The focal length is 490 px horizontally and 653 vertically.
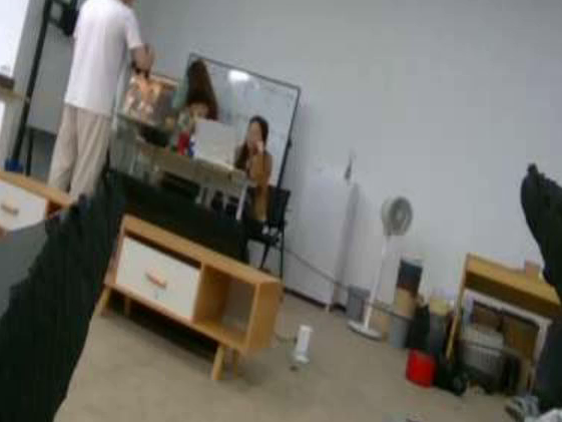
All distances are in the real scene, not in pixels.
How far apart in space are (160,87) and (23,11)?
4.903 ft

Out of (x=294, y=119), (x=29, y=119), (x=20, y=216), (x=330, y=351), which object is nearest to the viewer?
(x=20, y=216)

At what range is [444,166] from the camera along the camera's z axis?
193.35 inches

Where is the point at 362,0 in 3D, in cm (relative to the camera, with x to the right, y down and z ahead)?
(89.4, -174.8, 534.1)

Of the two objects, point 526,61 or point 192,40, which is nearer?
point 526,61

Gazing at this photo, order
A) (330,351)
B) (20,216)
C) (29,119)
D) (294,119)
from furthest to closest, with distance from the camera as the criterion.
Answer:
(294,119), (29,119), (330,351), (20,216)

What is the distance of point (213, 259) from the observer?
2.34 meters

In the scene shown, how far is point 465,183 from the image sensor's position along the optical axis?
483.5 centimetres

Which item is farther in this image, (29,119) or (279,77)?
(279,77)

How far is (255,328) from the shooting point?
2198 millimetres

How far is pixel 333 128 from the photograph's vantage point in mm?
5323

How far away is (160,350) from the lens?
2.32 m

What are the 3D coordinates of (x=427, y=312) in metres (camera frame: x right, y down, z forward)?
(1.221, 0.631, 4.081)

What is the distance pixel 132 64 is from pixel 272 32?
99.25 inches

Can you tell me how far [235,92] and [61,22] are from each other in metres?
1.85

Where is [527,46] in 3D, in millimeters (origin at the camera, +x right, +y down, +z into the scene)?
(2433, -1221, 4754)

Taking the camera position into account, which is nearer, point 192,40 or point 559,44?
point 559,44

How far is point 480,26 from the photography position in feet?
16.13

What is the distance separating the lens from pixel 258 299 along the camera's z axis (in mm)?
2183

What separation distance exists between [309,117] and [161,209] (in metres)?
2.98

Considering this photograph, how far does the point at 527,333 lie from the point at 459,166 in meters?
1.34

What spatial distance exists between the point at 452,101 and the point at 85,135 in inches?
138.51

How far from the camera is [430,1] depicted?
5102mm
